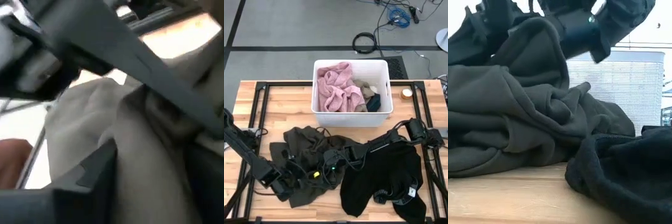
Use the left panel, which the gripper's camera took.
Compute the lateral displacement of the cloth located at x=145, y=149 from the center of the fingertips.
That's 0.2 inches to the left.
